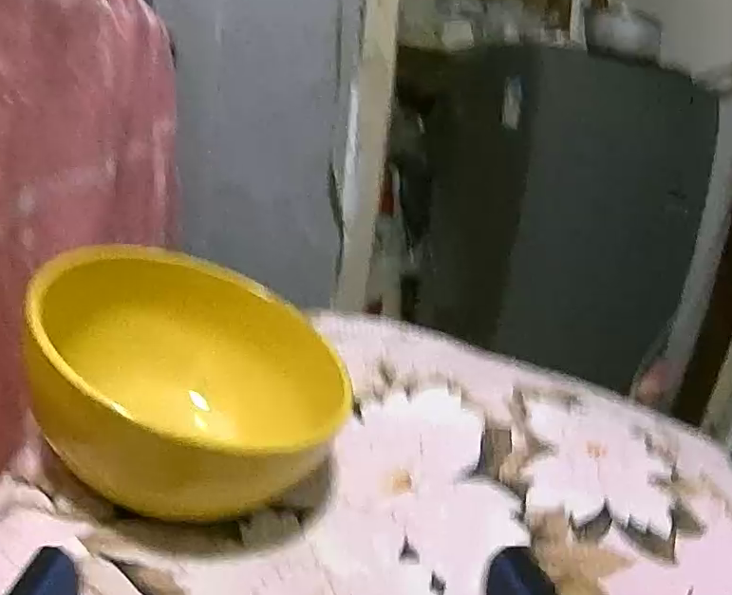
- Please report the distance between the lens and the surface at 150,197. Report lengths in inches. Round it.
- 18 in
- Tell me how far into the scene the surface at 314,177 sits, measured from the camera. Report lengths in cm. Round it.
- 67 cm
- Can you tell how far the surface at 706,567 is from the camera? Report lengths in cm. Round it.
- 25 cm
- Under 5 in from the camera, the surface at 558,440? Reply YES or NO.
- NO
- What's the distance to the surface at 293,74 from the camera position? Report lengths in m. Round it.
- 0.63 m
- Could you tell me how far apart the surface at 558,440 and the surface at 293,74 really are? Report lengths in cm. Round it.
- 50 cm
